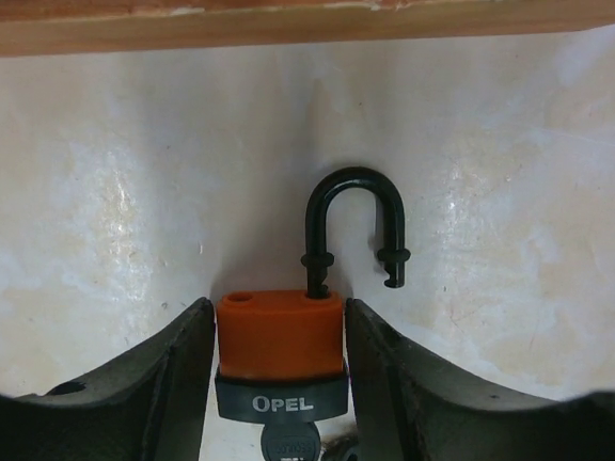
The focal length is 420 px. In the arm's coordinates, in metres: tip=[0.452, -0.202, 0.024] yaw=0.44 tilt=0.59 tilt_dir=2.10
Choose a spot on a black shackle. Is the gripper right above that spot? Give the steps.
Black shackle: pixel (355, 188)
Going straight down, the gripper lands at: (281, 310)
Error right in the picture ≈ 0.024 m
Error up in the picture ≈ 0.043 m
Picture right, in the arm's axes = (cos(yaw), sin(yaw)) = (cos(0.44), sin(0.44)) = (0.905, 0.426)
Picture up, in the arm's axes = (-sin(yaw), cos(yaw)) = (-0.426, 0.905)
Move = error right × picture right + error up × picture up = 0.024 × (0.905, 0.426) + 0.043 × (-0.426, 0.905) = (0.003, 0.049) m
Target = tip + move = (0.452, -0.202) + (0.003, 0.049) = (0.455, -0.153) m
Length of the move = √(0.003² + 0.049²) = 0.049 m
Lined up (within 0.02 m)? 0.049 ≥ 0.02, so no
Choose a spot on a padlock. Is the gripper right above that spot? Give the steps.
Padlock: pixel (280, 336)
Going straight down, the gripper lands at: (281, 310)
Error right in the picture ≈ 0.000 m
Error up in the picture ≈ -0.001 m
Picture right, in the arm's axes = (cos(yaw), sin(yaw)) = (cos(0.44), sin(0.44)) = (0.905, 0.426)
Picture up, in the arm's axes = (-sin(yaw), cos(yaw)) = (-0.426, 0.905)
Move = error right × picture right + error up × picture up = 0.000 × (0.905, 0.426) + (-0.001) × (-0.426, 0.905) = (0.000, -0.001) m
Target = tip + move = (0.452, -0.202) + (0.000, -0.001) = (0.452, -0.203) m
Length of the move = √(0.000² + (-0.001)²) = 0.001 m
Lined up (within 0.02 m)? 0.001 < 0.02, so yes
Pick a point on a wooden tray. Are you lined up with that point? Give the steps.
Wooden tray: pixel (252, 22)
Going straight down, the gripper lands at: (281, 310)
Error right in the picture ≈ -0.007 m
Error up in the picture ≈ 0.089 m
Picture right, in the arm's axes = (cos(yaw), sin(yaw)) = (cos(0.44), sin(0.44)) = (0.905, 0.426)
Picture up, in the arm's axes = (-sin(yaw), cos(yaw)) = (-0.426, 0.905)
Move = error right × picture right + error up × picture up = -0.007 × (0.905, 0.426) + 0.089 × (-0.426, 0.905) = (-0.044, 0.078) m
Target = tip + move = (0.452, -0.202) + (-0.044, 0.078) = (0.408, -0.124) m
Length of the move = √((-0.044)² + 0.078²) = 0.090 m
Lined up (within 0.02 m)? 0.090 ≥ 0.02, so no
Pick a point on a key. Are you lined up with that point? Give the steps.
Key: pixel (284, 443)
Going straight down, the gripper lands at: (281, 310)
Error right in the picture ≈ 0.002 m
Error up in the picture ≈ -0.048 m
Picture right, in the arm's axes = (cos(yaw), sin(yaw)) = (cos(0.44), sin(0.44)) = (0.905, 0.426)
Picture up, in the arm's axes = (-sin(yaw), cos(yaw)) = (-0.426, 0.905)
Move = error right × picture right + error up × picture up = 0.002 × (0.905, 0.426) + (-0.048) × (-0.426, 0.905) = (0.022, -0.043) m
Target = tip + move = (0.452, -0.202) + (0.022, -0.043) = (0.474, -0.245) m
Length of the move = √(0.022² + (-0.043)²) = 0.048 m
Lined up (within 0.02 m)? 0.048 ≥ 0.02, so no
